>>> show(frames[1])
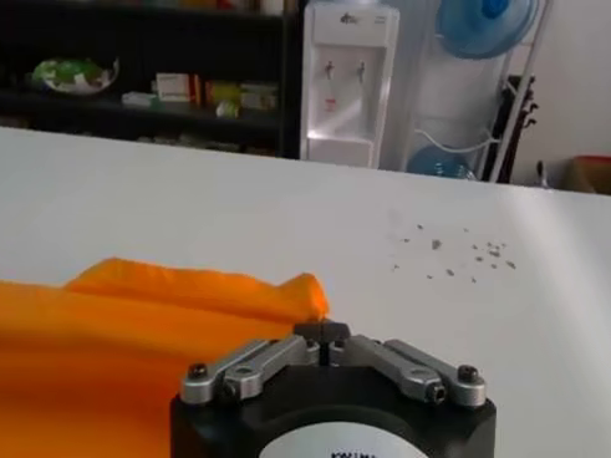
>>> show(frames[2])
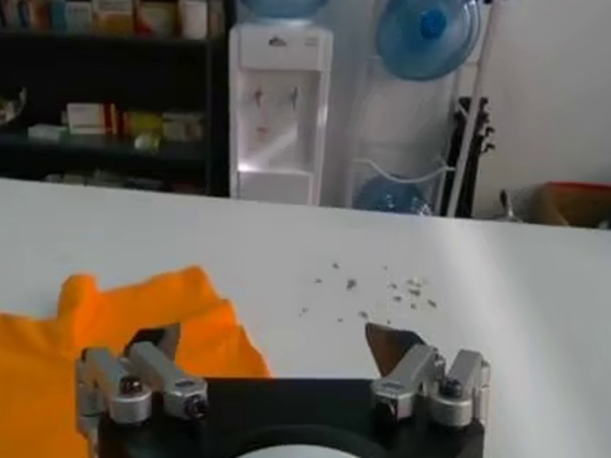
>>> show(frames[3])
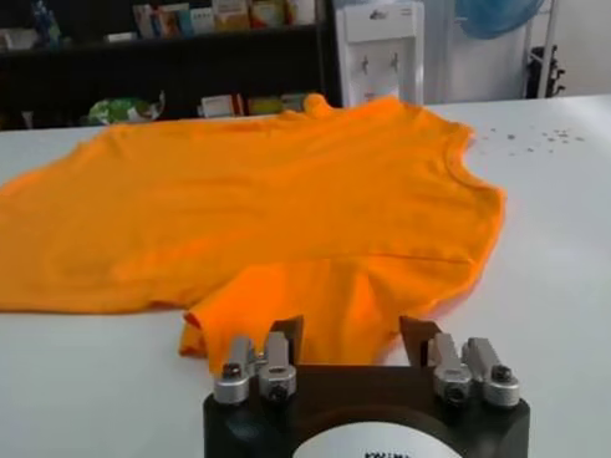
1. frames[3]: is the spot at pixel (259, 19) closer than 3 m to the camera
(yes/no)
Yes
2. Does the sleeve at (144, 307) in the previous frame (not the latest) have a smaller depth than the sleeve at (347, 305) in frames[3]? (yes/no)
No
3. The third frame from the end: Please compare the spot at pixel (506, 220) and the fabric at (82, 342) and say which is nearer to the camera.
The fabric at (82, 342)
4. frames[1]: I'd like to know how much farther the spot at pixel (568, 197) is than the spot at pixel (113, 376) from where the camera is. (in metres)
0.248 m
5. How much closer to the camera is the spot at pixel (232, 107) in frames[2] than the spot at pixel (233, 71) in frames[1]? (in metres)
0.313 m
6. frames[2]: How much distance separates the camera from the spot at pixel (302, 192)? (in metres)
1.599 m
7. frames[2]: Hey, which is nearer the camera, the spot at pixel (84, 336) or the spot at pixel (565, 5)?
The spot at pixel (84, 336)
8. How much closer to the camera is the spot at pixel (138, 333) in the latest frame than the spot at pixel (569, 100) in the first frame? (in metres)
1.387 m
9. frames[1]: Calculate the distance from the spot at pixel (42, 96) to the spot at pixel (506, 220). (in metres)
1.924 m
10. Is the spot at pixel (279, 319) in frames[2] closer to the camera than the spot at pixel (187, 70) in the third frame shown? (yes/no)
Yes
